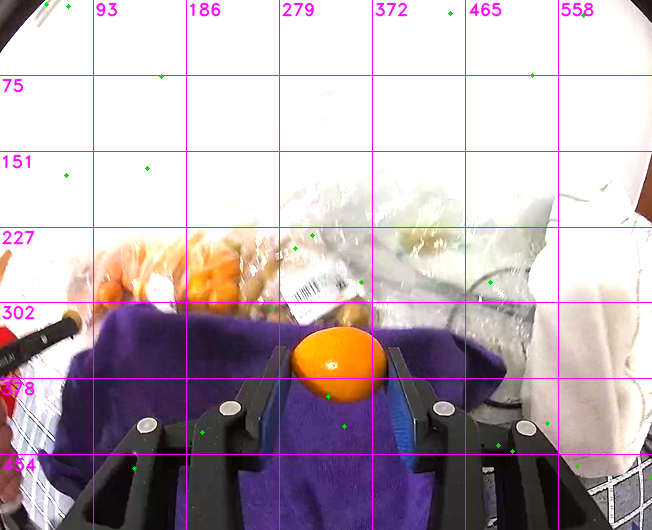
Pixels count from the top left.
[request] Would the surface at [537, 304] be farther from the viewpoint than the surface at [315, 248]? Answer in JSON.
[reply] {"estimate": false}
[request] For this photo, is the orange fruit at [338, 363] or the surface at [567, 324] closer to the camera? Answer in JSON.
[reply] {"estimate": "orange fruit at [338, 363]"}
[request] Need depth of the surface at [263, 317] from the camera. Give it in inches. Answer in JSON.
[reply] {"estimate_in": 8.8}
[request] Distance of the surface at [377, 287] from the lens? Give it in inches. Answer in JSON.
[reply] {"estimate_in": 8.1}
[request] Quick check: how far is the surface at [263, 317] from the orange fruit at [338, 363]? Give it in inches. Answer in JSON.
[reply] {"estimate_in": 5.4}
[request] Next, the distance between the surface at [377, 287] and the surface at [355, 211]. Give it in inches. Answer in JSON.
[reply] {"estimate_in": 2.7}
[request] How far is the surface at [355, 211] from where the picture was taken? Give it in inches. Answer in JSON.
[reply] {"estimate_in": 9.2}
